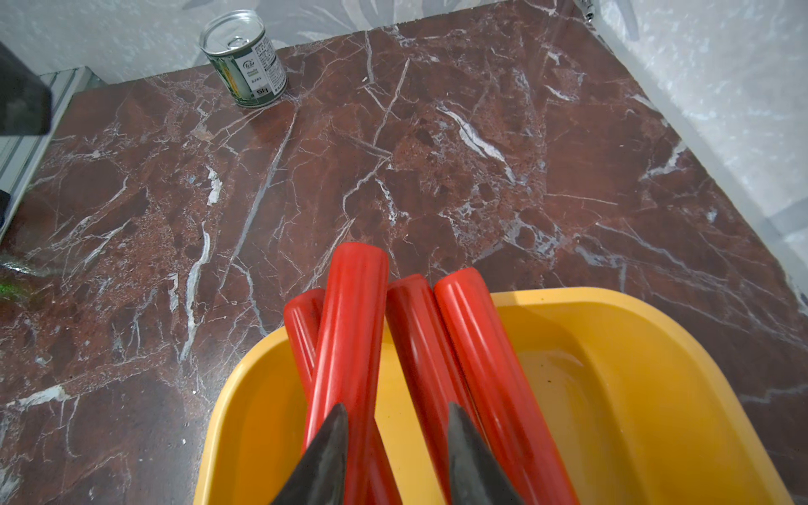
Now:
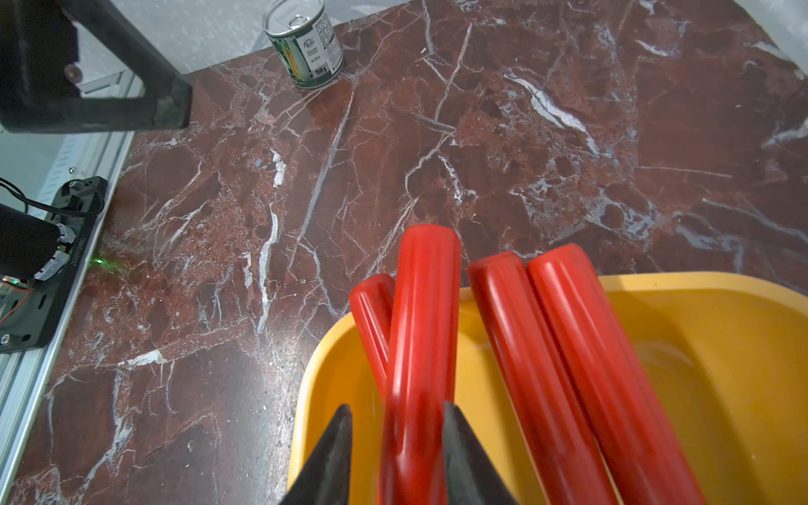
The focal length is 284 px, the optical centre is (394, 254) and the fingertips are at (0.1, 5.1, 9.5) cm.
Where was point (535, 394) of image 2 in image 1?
[434, 407]
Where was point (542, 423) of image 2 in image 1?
[439, 435]
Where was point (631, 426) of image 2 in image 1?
[513, 432]
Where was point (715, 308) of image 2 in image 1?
[592, 317]
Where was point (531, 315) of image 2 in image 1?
[433, 332]
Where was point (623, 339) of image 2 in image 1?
[509, 352]
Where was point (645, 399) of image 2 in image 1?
[525, 404]
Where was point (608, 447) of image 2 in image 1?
[498, 452]
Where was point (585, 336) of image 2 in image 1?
[477, 351]
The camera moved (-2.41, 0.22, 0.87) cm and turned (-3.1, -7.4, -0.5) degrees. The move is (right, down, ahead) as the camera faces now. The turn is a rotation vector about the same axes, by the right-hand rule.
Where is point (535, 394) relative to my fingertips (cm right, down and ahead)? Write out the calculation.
In image 1: (434, 407)
Lens distortion: small
Corrected for the turn = (434, 407) rotated by (3.1, 7.4, 0.5) degrees = (469, 392)
Parallax in x = 469 - 535 = -66 px
Pixels from centre = 469 - 394 = 75 px
Depth = (focal length * move right - pixels from centre * move ahead) / parallax = (284 * (-2.41) - 75 * 0.87) / (-66) = (-684.44 - 65.25) / (-66) = -749.69 / (-66) = 11.4 cm
Right of the camera: about 5.6 cm
Down from the camera: about 5.2 cm
Offset = (right, down, depth) - fingertips = (5.6, 5.2, 11.4) - (0.1, 5.1, 9.5) = (5.5, 0.1, 1.9) cm
If I closed now, would that point be between the fingertips? no
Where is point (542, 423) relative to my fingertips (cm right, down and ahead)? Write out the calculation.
In image 1: (439, 435)
Lens distortion: small
Corrected for the turn = (439, 435) rotated by (3.1, 7.4, 0.5) degrees = (474, 419)
Parallax in x = 474 - 542 = -68 px
Pixels from centre = 474 - 394 = 80 px
Depth = (focal length * move right - pixels from centre * move ahead) / parallax = (284 * (-2.41) - 80 * 0.87) / (-68) = (-684.44 - 69.6) / (-68) = -754.04 / (-68) = 11.1 cm
Right of the camera: about 5.8 cm
Down from the camera: about 6.2 cm
Offset = (right, down, depth) - fingertips = (5.8, 6.2, 11.1) - (0.1, 5.1, 9.5) = (5.7, 1.1, 1.6) cm
If I closed now, would that point be between the fingertips? no
